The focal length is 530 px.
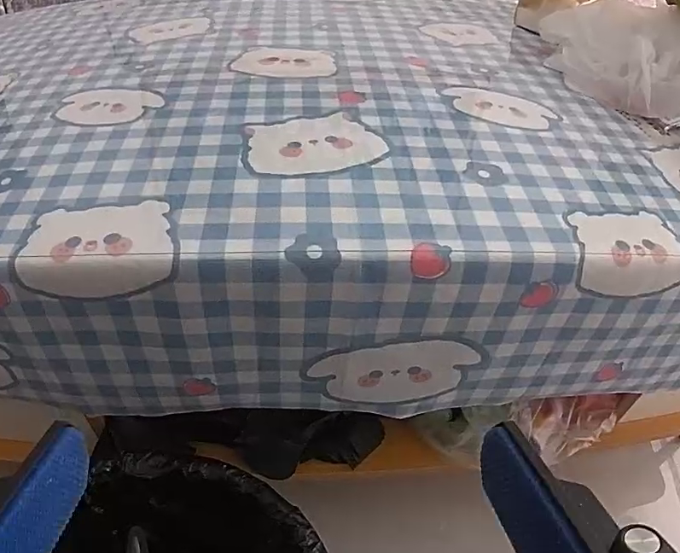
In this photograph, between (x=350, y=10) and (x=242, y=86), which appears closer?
(x=242, y=86)

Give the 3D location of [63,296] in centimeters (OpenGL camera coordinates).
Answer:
(-16.4, -1.1, -28.3)

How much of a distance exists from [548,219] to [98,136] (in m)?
0.331

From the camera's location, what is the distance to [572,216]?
1.072ft

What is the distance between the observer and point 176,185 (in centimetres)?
32.1

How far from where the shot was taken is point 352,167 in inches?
13.59

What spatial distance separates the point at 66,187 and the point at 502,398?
362 millimetres

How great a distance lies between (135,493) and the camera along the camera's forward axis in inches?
15.66

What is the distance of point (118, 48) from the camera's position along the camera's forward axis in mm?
504

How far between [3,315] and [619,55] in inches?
24.02

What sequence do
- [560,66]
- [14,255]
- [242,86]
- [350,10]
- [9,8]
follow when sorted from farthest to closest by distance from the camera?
[9,8]
[350,10]
[560,66]
[242,86]
[14,255]

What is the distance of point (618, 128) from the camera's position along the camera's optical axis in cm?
43.5

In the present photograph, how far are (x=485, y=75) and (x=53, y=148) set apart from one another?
0.398m

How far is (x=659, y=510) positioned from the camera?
0.635m

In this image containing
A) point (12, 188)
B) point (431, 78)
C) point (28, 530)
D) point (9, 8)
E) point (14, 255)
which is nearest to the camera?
point (28, 530)

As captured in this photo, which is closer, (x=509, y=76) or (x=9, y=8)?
(x=509, y=76)

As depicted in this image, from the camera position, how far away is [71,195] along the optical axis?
0.312 m

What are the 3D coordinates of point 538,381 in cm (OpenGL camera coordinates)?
(15.8, -8.1, -38.9)

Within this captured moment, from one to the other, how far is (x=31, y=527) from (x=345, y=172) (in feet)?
0.965

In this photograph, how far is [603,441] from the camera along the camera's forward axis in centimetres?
53.9

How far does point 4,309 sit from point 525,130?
409 mm

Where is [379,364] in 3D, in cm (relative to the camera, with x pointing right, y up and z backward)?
(2.7, -5.9, -35.1)

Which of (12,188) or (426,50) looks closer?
(12,188)
